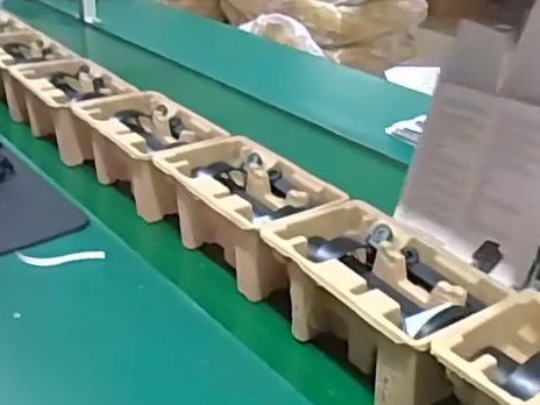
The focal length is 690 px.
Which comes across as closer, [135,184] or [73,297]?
[73,297]

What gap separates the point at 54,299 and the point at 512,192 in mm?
506

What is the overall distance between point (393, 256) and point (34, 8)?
6.058 ft

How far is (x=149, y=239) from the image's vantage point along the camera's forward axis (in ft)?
3.098

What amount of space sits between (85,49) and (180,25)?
279 millimetres

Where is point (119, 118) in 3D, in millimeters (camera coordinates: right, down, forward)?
(-225, -126, 1023)

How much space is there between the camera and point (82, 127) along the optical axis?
3.428ft

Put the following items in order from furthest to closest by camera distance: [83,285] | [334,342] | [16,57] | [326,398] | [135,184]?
[16,57] > [135,184] > [83,285] > [334,342] > [326,398]

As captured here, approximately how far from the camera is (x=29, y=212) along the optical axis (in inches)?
38.65

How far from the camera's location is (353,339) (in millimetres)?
692

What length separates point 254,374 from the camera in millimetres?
694

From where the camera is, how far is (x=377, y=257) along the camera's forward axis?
725 millimetres

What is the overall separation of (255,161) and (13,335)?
0.364m

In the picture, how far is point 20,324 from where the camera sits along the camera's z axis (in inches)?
28.45

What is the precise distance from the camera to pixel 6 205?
96.7 cm

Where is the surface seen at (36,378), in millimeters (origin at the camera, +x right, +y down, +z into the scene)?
(-225, 170, 655)

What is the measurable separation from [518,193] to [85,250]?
51.6cm

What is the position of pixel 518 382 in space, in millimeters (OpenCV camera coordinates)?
(200, 145, 560)

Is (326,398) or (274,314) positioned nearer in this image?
(326,398)

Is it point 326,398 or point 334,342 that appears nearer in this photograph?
point 326,398

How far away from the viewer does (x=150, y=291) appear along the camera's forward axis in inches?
31.75

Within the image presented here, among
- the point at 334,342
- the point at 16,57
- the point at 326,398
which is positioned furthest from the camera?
the point at 16,57
